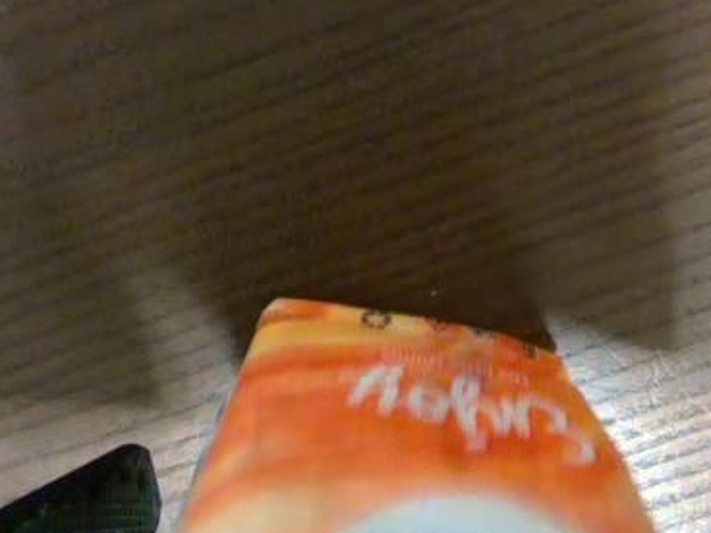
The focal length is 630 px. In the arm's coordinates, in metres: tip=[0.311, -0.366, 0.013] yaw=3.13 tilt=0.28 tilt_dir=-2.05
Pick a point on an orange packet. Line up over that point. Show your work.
Orange packet: at (414, 481)
Spot straight below the gripper: (432, 427)
Offset right in the picture ~ -0.006 m
Offset up in the picture ~ 0.015 m (as if seen from straight overhead; perspective puts the point's pixel below the landing spot)
Picture right, in the arm's axes = (cos(yaw), sin(yaw)) = (cos(3.13), sin(3.13)) = (-1.000, 0.012)
Picture up, in the arm's axes = (-sin(yaw), cos(yaw)) = (-0.012, -1.000)
Move = offset right * picture right + offset up * picture up = -0.006 * (-1.000, 0.012) + 0.015 * (-0.012, -1.000) = (0.006, -0.015) m
New position = tip + move = (0.311, -0.366) + (0.006, -0.015) = (0.317, -0.381) m
Length of the move = sqrt(0.006**2 + (-0.015)**2) = 0.016 m
Lined up already (within 0.02 m)? 0.016 < 0.02, so yes
